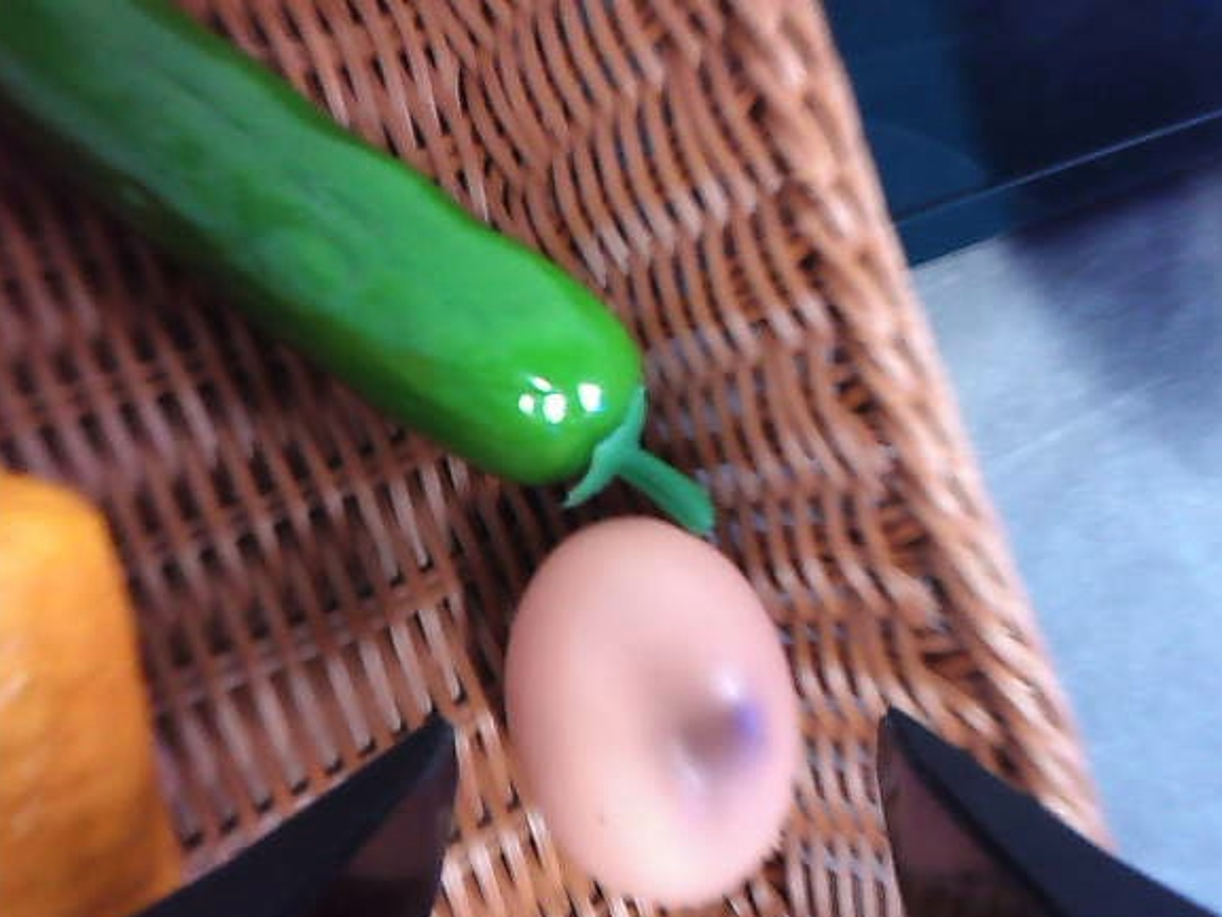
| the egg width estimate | 4 cm |
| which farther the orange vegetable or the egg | the egg |
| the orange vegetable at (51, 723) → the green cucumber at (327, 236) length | 7 cm |
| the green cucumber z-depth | 13 cm |
